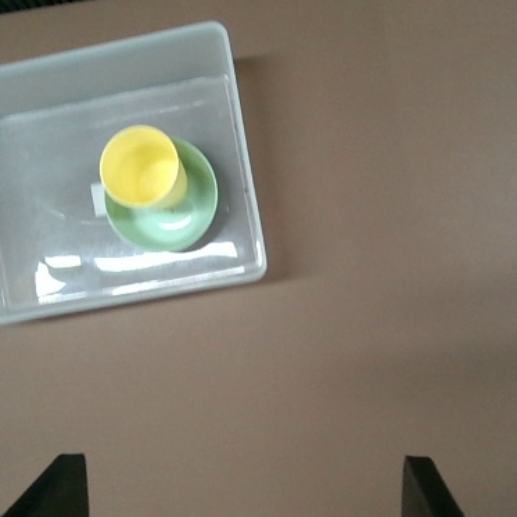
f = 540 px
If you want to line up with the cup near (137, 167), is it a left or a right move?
left

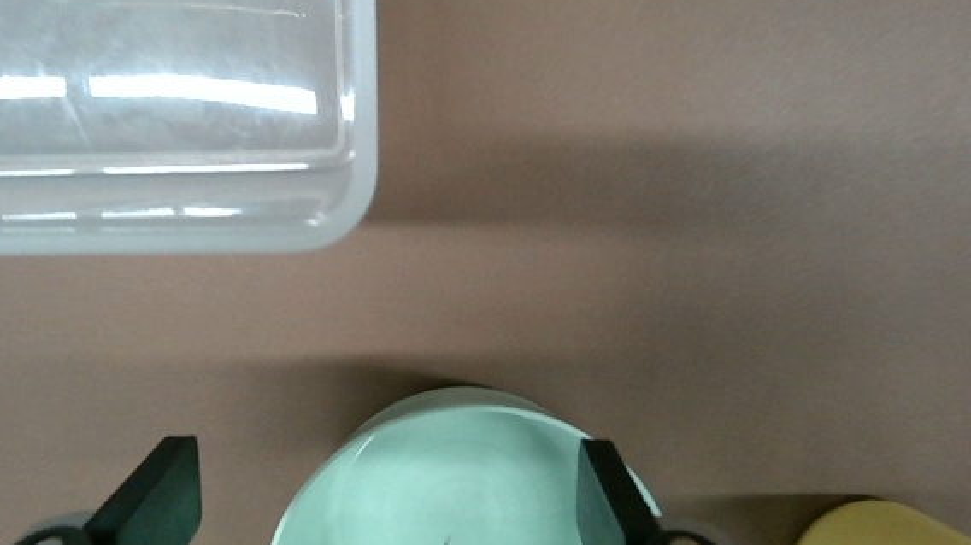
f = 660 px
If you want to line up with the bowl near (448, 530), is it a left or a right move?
right

